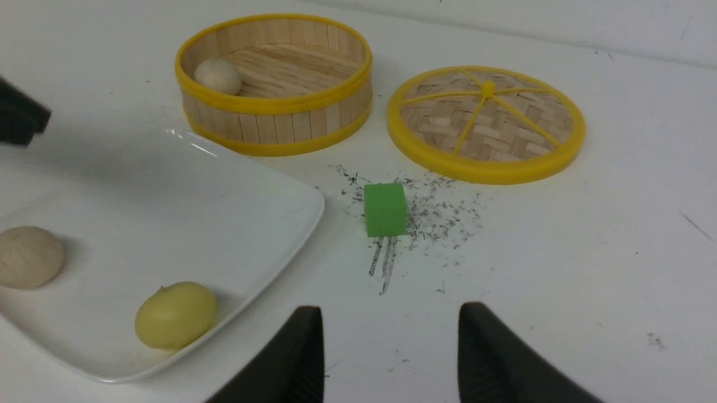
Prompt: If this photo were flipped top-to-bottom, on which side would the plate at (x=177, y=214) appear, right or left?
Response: Left

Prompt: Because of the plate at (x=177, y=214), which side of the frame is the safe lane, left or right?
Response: Right

